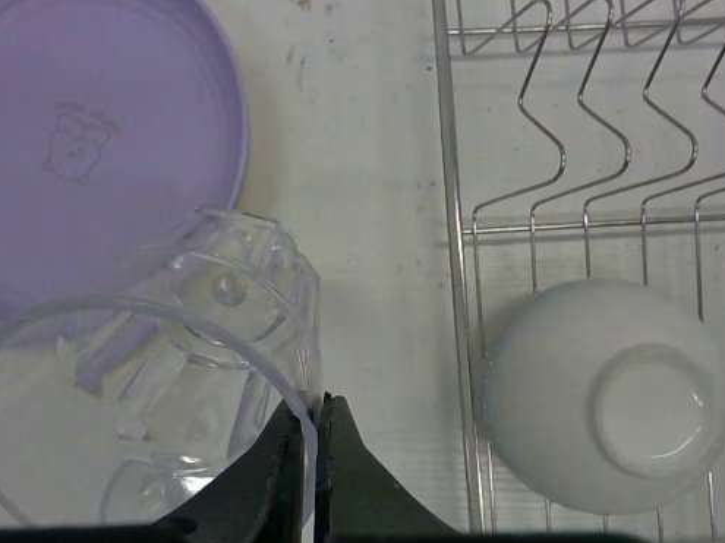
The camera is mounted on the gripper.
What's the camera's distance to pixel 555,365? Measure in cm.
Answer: Its depth is about 24.8 centimeters.
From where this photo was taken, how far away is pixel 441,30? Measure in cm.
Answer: 34.0 centimeters, roughly.
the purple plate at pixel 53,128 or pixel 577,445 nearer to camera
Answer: Should be pixel 577,445.
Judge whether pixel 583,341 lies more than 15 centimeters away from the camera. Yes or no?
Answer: Yes
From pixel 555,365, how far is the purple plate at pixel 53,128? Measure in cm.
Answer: Just about 28.2 centimeters.
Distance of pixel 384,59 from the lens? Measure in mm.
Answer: Pixel 384,59 sits about 337 millimeters away.
